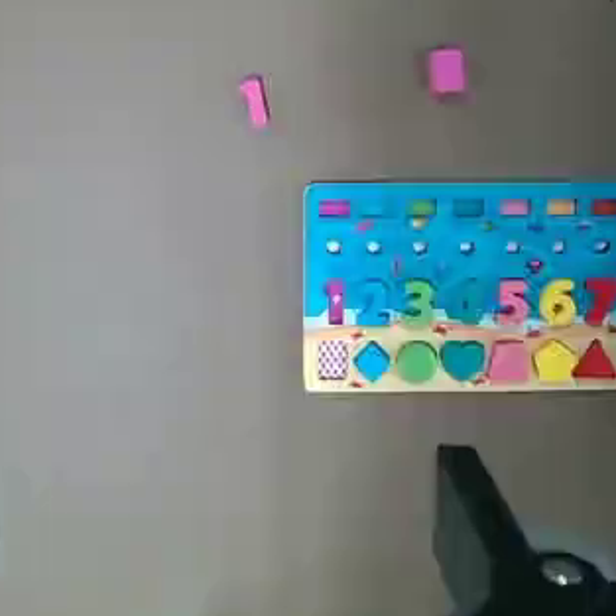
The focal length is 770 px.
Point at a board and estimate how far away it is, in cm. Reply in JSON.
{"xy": [441, 286], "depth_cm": 63.4}
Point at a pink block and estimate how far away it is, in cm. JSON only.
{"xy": [445, 61], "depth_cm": 60.1}
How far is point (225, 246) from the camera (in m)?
0.632
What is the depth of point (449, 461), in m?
0.132
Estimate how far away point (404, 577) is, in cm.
68.0
